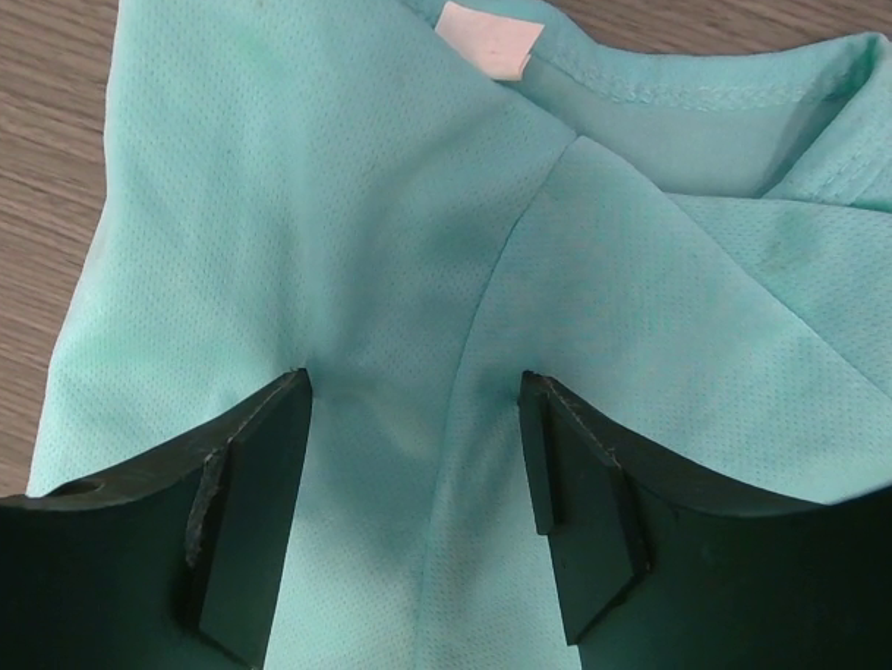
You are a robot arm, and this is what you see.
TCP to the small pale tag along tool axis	5.8 cm
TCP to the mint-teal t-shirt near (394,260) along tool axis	2.1 cm
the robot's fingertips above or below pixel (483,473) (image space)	above
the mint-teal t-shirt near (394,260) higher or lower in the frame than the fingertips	higher
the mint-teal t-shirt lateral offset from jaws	left by 0.5 cm
